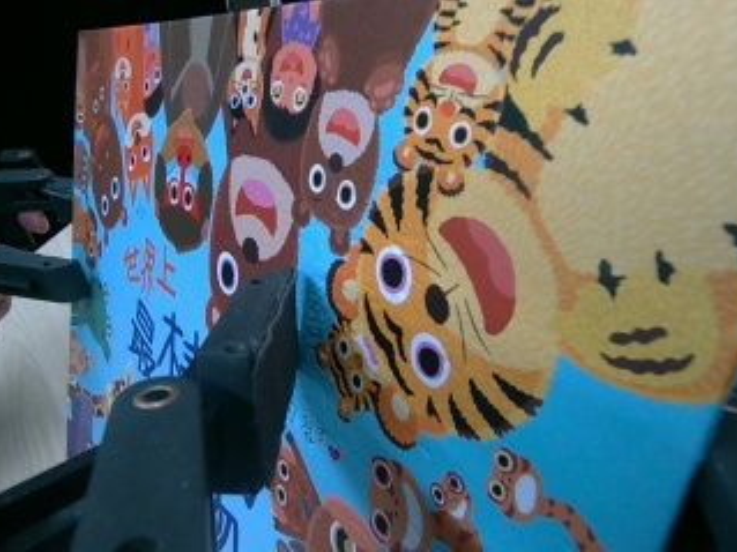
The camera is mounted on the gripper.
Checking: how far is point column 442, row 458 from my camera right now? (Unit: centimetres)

roughly 7.7 cm

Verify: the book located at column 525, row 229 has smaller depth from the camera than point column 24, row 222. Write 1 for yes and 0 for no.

1

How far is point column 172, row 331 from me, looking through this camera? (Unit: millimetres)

roughly 169 mm

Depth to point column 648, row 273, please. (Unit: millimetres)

roughly 54 mm

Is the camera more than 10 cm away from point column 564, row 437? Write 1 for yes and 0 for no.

0

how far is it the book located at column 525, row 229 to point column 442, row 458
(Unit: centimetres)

roughly 3.7 cm

